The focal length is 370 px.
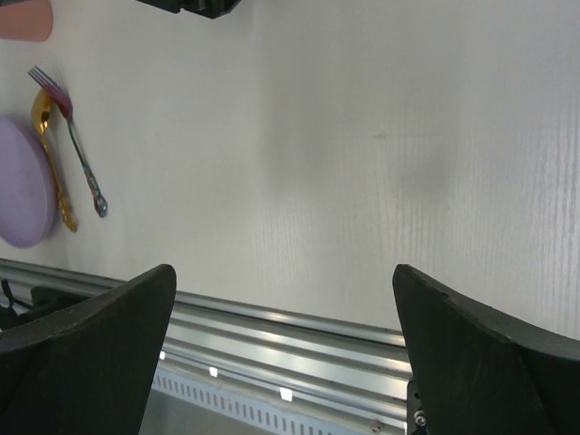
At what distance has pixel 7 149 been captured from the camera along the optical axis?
22.21 inches

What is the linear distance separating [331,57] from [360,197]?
0.393 ft

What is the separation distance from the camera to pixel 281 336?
0.39 meters

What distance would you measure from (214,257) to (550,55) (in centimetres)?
34.6

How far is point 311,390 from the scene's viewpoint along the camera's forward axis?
389 millimetres

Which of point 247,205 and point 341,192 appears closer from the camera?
point 341,192

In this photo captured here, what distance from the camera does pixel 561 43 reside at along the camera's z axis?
0.767ft

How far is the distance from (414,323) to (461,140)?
0.640 ft

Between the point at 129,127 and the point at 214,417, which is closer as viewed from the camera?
the point at 129,127

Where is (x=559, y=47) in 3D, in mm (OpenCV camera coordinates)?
(174, -110, 234)

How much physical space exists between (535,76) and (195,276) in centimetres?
37.6

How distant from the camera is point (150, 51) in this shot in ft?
1.30

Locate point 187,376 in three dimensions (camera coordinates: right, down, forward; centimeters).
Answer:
(-13.3, 20.7, 47.7)

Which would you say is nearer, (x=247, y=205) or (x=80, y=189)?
(x=247, y=205)

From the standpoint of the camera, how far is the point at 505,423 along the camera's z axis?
73 mm

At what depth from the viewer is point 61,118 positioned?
0.49 m

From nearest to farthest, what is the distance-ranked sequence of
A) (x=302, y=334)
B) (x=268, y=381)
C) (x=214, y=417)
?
(x=302, y=334) → (x=268, y=381) → (x=214, y=417)

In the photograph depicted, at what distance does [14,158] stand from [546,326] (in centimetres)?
70.1

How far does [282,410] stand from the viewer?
41.2cm

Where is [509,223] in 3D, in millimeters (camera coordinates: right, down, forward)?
(162, 4, 270)

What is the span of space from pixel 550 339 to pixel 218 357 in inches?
16.59

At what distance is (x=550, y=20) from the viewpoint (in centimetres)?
23.4

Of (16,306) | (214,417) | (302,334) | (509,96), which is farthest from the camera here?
(16,306)
